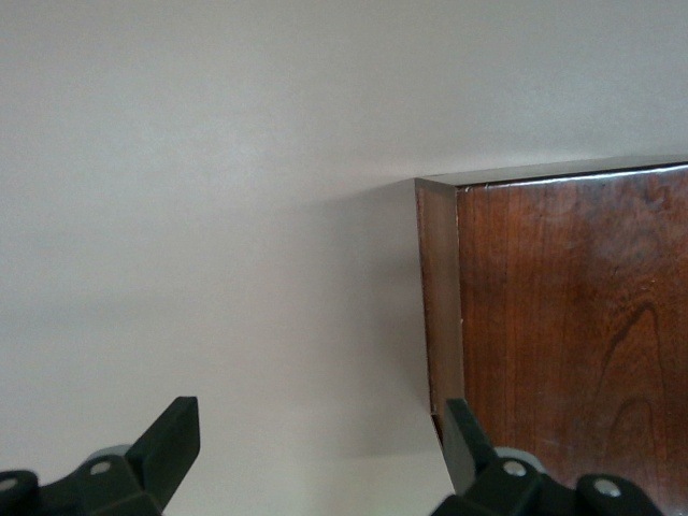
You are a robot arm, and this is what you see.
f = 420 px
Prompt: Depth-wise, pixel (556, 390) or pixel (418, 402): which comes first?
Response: pixel (556, 390)

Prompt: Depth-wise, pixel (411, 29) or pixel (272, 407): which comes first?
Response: pixel (411, 29)

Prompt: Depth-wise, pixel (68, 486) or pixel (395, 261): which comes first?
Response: pixel (68, 486)

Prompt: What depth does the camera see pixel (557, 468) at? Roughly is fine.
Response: 39 cm

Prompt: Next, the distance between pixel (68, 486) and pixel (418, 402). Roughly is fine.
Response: 55 cm

